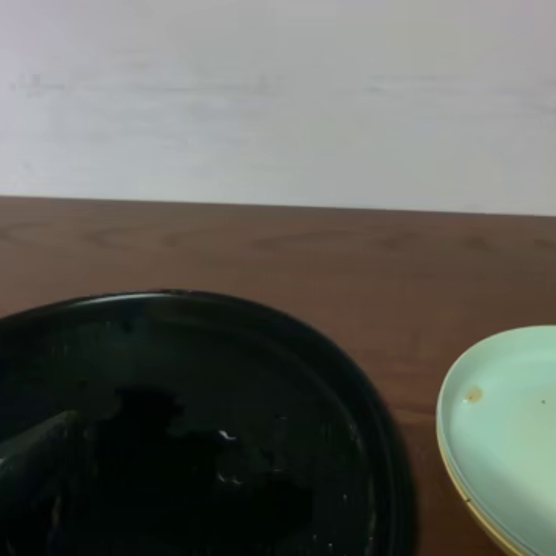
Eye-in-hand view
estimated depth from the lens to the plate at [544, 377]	335 mm
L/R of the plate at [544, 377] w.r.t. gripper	right
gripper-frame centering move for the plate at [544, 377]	right 141 mm; down 130 mm
